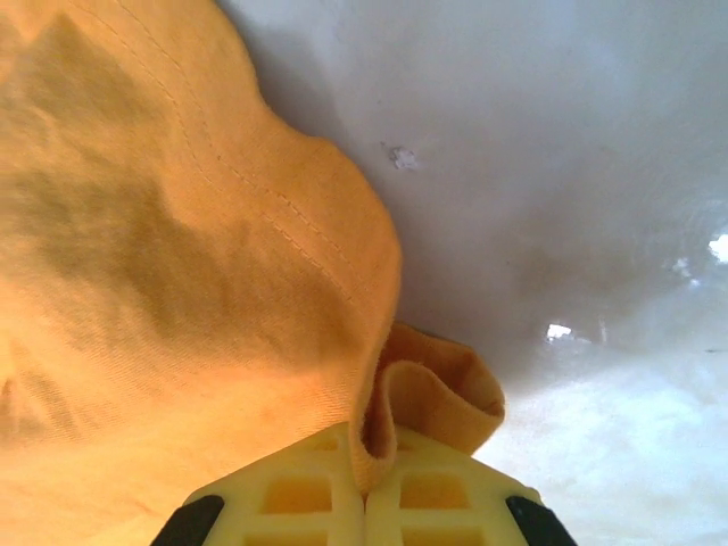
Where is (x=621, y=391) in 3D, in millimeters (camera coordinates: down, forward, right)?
(23, 89, 52)

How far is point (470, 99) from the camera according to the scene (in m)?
0.08

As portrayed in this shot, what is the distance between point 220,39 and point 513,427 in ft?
0.33

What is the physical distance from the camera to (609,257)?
0.08m

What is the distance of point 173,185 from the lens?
0.10 meters

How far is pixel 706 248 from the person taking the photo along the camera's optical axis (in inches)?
2.91

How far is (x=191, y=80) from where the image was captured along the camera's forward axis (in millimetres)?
88

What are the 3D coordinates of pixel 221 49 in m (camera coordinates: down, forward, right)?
(-0.043, 0.084, -0.027)

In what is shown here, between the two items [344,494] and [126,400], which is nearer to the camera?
[344,494]

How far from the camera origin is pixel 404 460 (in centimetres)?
7.4

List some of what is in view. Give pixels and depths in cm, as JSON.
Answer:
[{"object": "hem", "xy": [437, 397], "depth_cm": 8.7}]

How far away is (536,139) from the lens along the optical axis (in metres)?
0.07

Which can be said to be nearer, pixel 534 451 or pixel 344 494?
pixel 344 494

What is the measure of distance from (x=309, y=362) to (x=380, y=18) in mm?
69

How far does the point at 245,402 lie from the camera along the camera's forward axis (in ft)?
0.36

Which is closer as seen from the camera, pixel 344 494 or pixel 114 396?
pixel 344 494

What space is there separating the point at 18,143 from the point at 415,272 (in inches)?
3.65

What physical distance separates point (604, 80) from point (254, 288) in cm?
7.6
